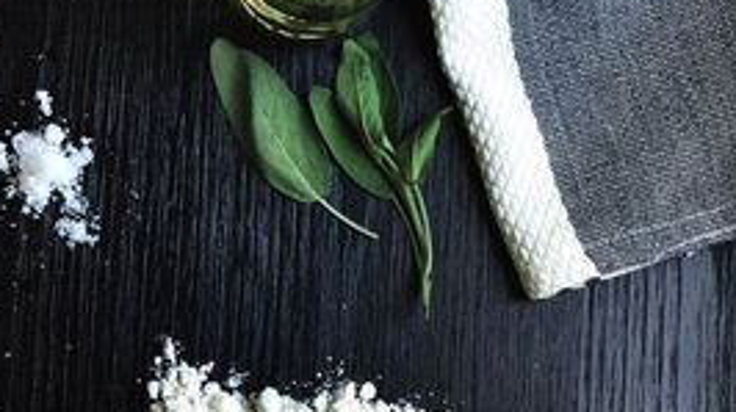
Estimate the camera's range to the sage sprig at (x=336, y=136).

Maybe 107.4 cm.

